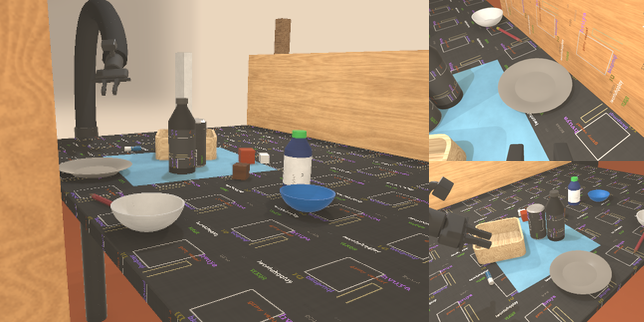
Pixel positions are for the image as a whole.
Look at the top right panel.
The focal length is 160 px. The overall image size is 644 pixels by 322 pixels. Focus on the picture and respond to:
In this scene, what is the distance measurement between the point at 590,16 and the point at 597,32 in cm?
5.3

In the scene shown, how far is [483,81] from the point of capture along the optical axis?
1.401 feet

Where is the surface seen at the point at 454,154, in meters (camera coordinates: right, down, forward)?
(-0.129, 0.115, 0.254)

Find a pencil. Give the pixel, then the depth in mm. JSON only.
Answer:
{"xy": [509, 34], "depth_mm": 566}

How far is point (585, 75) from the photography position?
64.9 cm

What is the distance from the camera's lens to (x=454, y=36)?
599mm

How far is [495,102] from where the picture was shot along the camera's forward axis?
0.377 m

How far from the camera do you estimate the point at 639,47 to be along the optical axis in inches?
15.95

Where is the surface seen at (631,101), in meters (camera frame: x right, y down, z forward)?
(0.293, 0.065, 0.502)

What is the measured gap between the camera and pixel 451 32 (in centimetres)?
62.1

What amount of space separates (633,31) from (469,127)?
442 mm

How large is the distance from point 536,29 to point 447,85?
60.2 cm

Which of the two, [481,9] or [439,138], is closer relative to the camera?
[439,138]

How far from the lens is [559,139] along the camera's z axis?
308 mm

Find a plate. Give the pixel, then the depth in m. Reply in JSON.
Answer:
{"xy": [534, 85], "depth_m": 0.401}

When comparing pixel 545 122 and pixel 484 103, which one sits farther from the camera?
pixel 484 103

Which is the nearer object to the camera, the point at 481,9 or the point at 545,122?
the point at 545,122

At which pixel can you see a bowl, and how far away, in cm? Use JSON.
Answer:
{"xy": [487, 16], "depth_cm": 66.8}

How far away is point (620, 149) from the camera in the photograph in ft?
0.951

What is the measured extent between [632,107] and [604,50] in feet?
0.655
